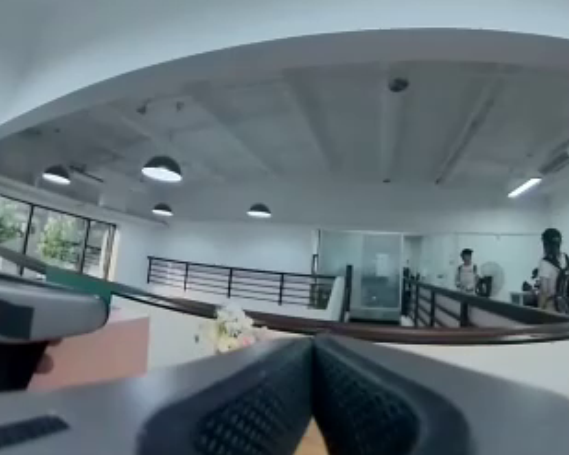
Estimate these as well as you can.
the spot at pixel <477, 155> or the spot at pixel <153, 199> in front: The spot at pixel <477, 155>
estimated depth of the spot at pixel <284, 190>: 633 centimeters
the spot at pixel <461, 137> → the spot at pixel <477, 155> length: 72 centimeters
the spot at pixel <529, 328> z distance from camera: 68 centimeters
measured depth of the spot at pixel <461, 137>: 380 centimeters
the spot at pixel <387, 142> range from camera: 450 centimeters
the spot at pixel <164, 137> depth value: 495 centimeters
